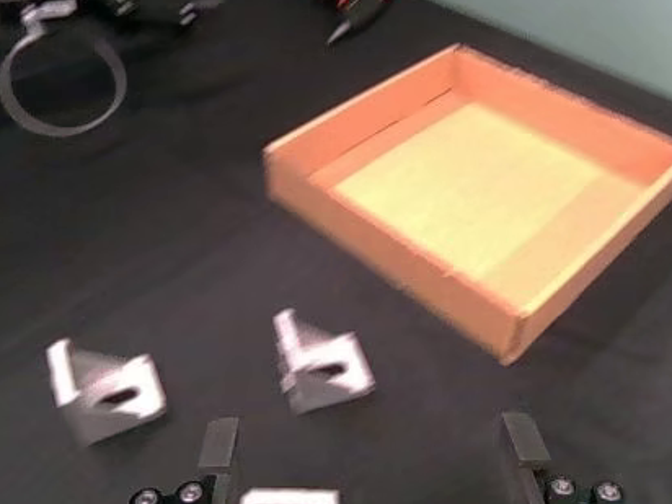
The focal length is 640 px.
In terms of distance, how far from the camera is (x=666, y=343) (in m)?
0.36

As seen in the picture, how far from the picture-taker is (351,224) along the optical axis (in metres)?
0.39

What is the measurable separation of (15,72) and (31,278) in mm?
258

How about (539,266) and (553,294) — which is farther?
(539,266)

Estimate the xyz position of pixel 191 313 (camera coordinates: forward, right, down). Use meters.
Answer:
(0.371, -0.083, 0.035)

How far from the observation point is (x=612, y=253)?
0.39 m

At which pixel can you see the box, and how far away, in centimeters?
(389, 255), 37.9 centimeters

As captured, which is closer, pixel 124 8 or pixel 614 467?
pixel 614 467

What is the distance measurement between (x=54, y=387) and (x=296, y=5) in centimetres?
47.0

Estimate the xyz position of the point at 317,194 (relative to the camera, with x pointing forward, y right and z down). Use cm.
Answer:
(40.1, -1.2, -3.6)

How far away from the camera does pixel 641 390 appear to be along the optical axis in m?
0.34

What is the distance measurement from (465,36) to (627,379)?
381 millimetres

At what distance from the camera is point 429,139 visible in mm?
491

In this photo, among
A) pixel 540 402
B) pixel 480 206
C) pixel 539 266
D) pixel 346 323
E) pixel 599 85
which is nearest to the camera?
pixel 540 402

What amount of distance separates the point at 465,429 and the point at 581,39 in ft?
2.35

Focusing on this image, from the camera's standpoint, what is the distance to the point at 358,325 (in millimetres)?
367

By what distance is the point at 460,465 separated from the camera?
1.022 feet

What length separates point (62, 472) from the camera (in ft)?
1.00
